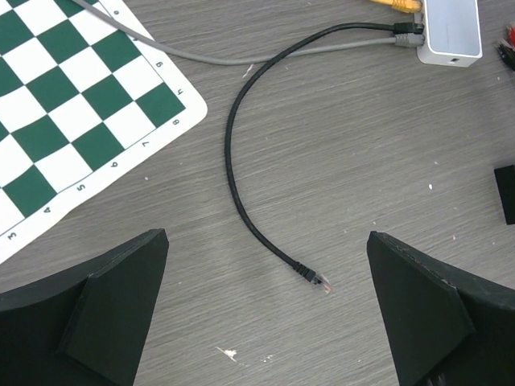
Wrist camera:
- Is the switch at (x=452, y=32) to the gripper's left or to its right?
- Going by the photo, right.
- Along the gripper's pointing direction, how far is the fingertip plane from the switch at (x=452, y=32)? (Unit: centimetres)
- Something like 31.8 centimetres.
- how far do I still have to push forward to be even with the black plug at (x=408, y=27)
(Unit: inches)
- Estimated 12.8 inches.
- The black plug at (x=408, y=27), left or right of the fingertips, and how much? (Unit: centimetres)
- 16.2 centimetres right or so.
